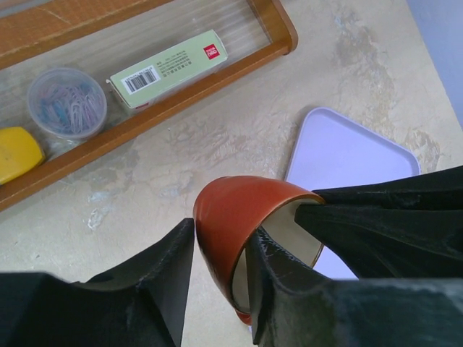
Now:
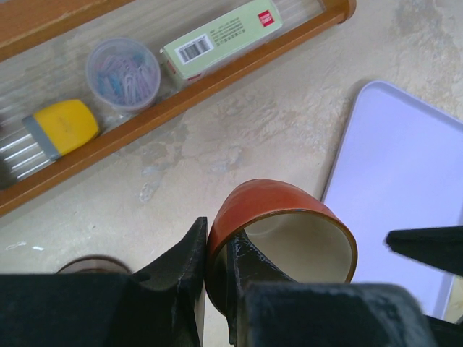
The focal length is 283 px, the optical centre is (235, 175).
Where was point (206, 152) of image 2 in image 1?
[157, 177]
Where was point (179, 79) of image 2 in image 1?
[127, 107]
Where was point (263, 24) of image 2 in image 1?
[209, 57]
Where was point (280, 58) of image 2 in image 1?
[230, 85]
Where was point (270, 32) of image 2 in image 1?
[217, 63]
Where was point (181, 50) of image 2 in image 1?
[127, 81]
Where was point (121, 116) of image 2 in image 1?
[69, 142]
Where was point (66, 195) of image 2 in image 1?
[6, 224]
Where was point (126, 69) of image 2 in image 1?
[73, 97]
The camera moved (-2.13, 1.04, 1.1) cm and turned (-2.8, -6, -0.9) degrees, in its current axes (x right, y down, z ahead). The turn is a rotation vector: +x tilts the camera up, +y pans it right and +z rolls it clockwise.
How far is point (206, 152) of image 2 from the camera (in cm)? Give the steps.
In image 1: (157, 177)
Lens distortion: small
Without the rotation = (157, 177) rotated by (2.8, 6, 0.9) degrees = (188, 162)
Parallax in x = 188 − 206 = -18 px
Pixels from centre = 188 − 235 = -47 px
Depth = (focal length × move right − pixels from centre × move ahead) / parallax = (283 × (-2.13) − (-47) × 1.1) / (-18) = (-602.79 − (-51.7)) / (-18) = -551.09 / (-18) = 30.6 cm
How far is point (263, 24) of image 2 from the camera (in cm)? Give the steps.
In image 1: (209, 57)
Lens distortion: small
Without the rotation = (209, 57) rotated by (2.8, 6, 0.9) degrees = (240, 41)
Parallax in x = 240 − 263 = -23 px
Pixels from centre = 240 − 235 = 5 px
Depth = (focal length × move right − pixels from centre × move ahead) / parallax = (283 × (-2.13) − 5 × 1.1) / (-23) = (-602.79 − 5.5) / (-23) = -608.29 / (-23) = 26.4 cm
